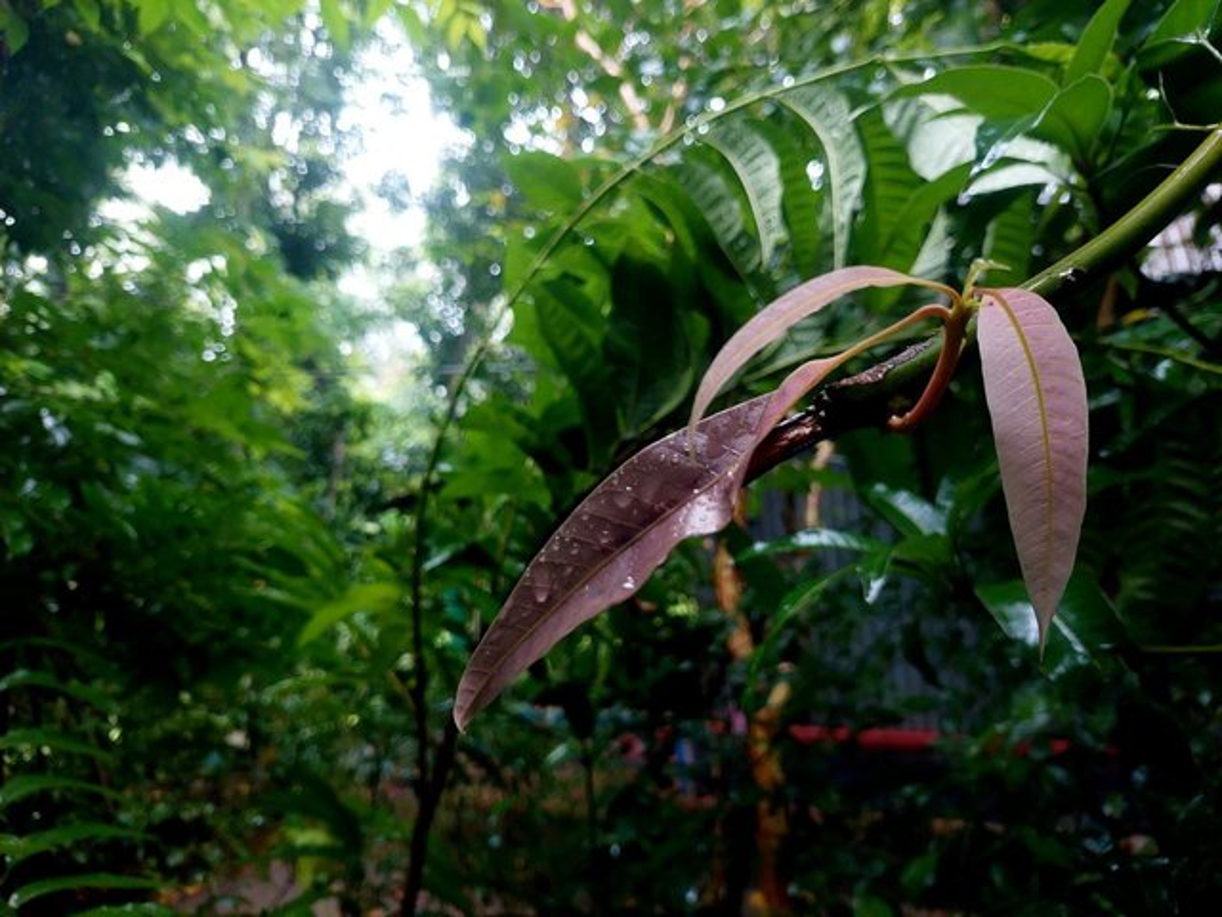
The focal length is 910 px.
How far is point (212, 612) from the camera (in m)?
0.80
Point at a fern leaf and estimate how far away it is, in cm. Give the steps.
Position in the image: (835, 155)
Edges: (820, 86), (842, 266)
Span in pixels = sqrt((842 - 820)**2 + (266 - 86)**2) = 181 px
Real span ~ 10.6 cm
Distance = focal length * real span / span in pixels = 910 * 10.6 / 181 = 53.3 cm
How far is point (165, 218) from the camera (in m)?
0.81
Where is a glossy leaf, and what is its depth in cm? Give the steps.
Position in the image: (627, 533)
Edges: (455, 702), (852, 350)
Span in pixels = sqrt((852 - 455)**2 + (702 - 350)**2) = 531 px
Real span ~ 16.8 cm
Distance = focal length * real span / span in pixels = 910 * 16.8 / 531 = 28.8 cm
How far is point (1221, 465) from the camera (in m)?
0.56
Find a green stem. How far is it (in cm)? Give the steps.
Position in the image: (548, 255)
Edges: (411, 621), (990, 42)
Span in pixels = sqrt((990 - 411)**2 + (621 - 42)**2) = 819 px
Real span ~ 50.1 cm
Distance = focal length * real span / span in pixels = 910 * 50.1 / 819 = 55.7 cm
